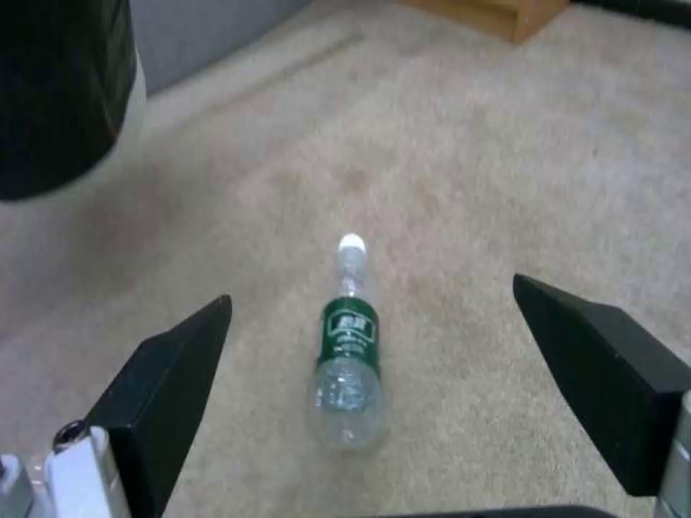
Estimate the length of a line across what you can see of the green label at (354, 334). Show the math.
Real size ≈ 5.0 cm
Opposite edges: (322, 331), (378, 337)
Size in the image = √((378 - 322)² + (337 - 331)²) = 56 px
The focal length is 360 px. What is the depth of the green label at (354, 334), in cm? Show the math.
Depth = focal length × real size / size in the image = 360 × 5.0 / 56 = 32.1 cm
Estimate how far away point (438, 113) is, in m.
0.634
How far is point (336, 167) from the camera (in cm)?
54.6
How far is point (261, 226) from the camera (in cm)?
47.2
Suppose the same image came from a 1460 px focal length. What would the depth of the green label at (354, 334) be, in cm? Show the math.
Depth = focal length × real size / size in the image = 1460 × 5.0 / 56 = 130.4 cm
